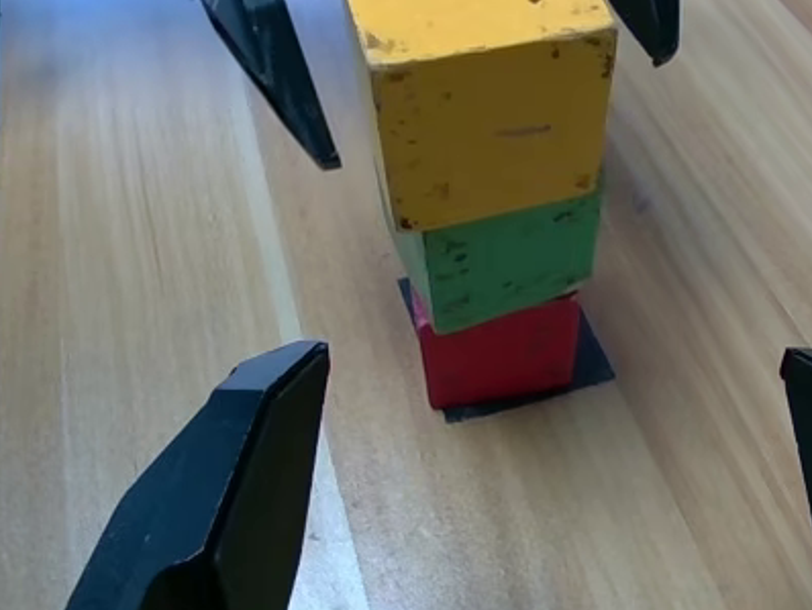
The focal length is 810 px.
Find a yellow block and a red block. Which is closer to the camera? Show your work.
Yellow block: pixel (480, 13), depth ~ 13.0 cm
Red block: pixel (521, 353), depth ~ 20.9 cm
Compare the depths: 13.0 < 20.9
Closer to the camera: yellow block
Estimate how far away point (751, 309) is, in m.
0.238
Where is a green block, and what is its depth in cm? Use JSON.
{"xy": [474, 272], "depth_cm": 17.1}
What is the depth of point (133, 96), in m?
0.310
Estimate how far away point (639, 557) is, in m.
0.196
